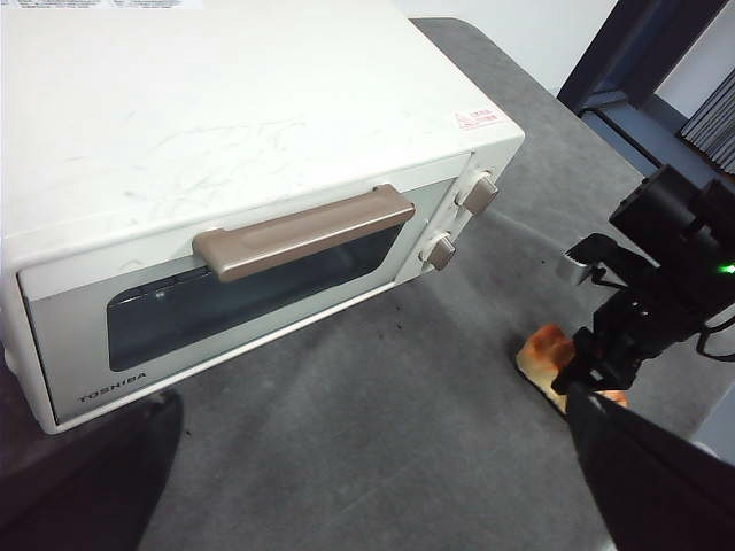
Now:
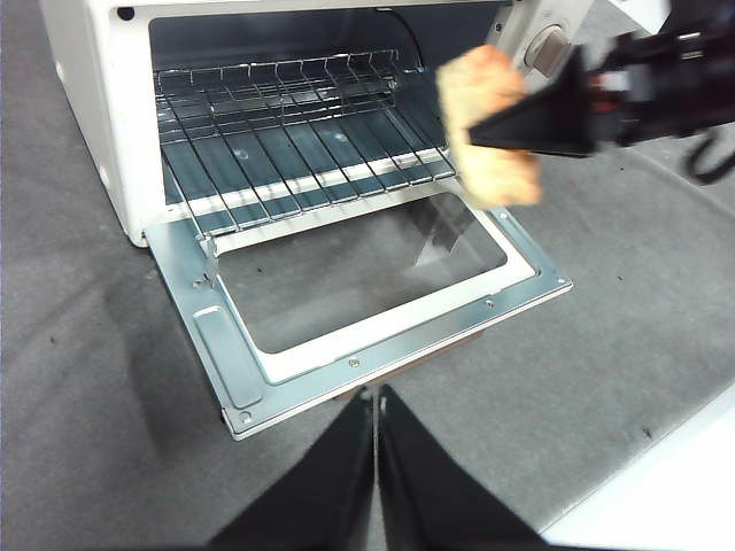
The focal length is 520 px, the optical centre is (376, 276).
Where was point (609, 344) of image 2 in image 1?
[541, 465]
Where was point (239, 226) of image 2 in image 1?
hidden
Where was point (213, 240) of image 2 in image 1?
hidden
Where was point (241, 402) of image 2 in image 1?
out of view
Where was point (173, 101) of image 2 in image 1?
hidden
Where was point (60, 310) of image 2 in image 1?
out of view
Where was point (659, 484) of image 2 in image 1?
out of view
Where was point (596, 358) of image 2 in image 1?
[531, 483]
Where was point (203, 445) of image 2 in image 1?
out of view
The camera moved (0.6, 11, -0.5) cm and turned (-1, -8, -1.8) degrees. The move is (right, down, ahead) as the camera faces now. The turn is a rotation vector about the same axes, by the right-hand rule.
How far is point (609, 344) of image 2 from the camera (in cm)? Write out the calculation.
Same point in image 1: (541, 465)
Lens distortion: small
Corrected for the turn = (541, 465) rotated by (1, 8, 1.8) degrees = (617, 471)
Disparity in y = 471 - 344 = 127 px
Pixels from centre = 471 - 276 = 195 px
Depth = (focal length * move down - pixels from centre * move ahead) / disparity = (520 * 11 - 195 * (-0.5)) / 127 = (5720 - (-97.5)) / 127 = 5817.5 / 127 = 45.8 cm
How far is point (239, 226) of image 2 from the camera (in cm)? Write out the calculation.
Same point in image 1: hidden, so can't triangulate
Depth ≈ 38.5 cm
